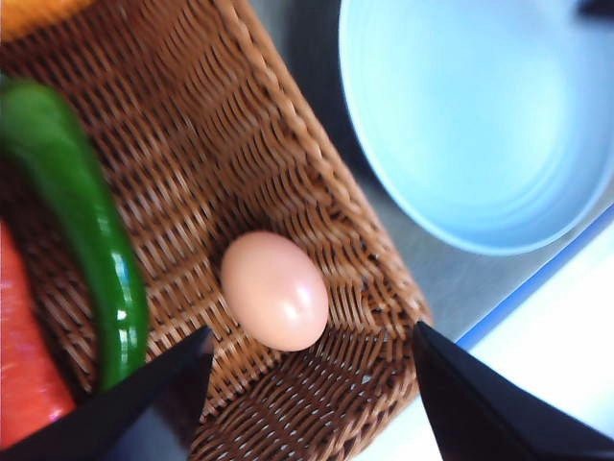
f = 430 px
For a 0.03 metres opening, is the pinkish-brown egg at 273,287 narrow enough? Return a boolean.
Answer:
false
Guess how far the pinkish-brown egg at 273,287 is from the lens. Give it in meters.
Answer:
In this image, the depth of the pinkish-brown egg at 273,287 is roughly 0.193 metres.
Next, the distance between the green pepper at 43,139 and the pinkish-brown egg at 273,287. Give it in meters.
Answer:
Going straight from the green pepper at 43,139 to the pinkish-brown egg at 273,287 covers 0.108 metres.
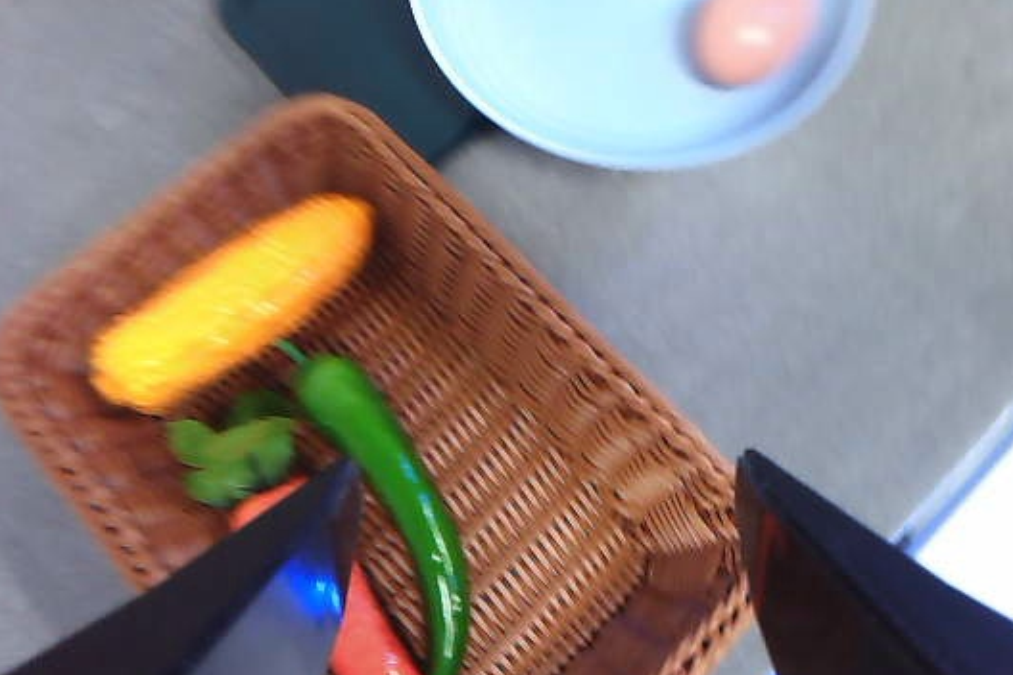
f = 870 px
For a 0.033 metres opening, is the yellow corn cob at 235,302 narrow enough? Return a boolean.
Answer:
false
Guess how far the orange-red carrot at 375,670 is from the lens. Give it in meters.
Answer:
In this image, the depth of the orange-red carrot at 375,670 is roughly 0.339 metres.
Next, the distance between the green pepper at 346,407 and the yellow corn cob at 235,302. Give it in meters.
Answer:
Going straight from the green pepper at 346,407 to the yellow corn cob at 235,302 covers 0.066 metres.
